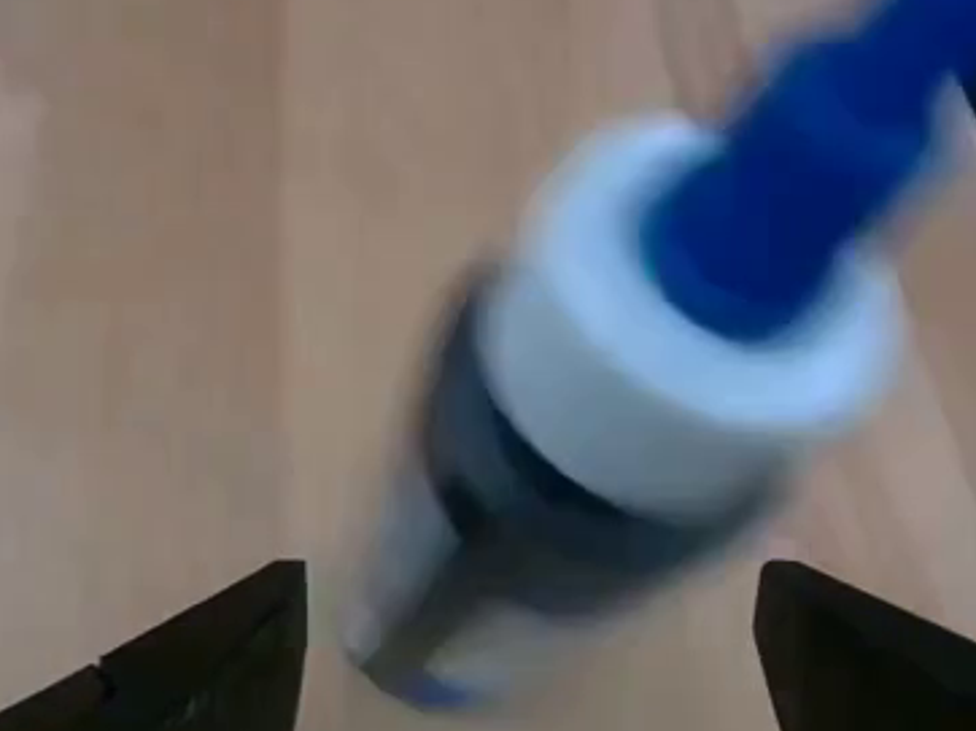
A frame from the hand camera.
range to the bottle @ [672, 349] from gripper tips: 2 inches
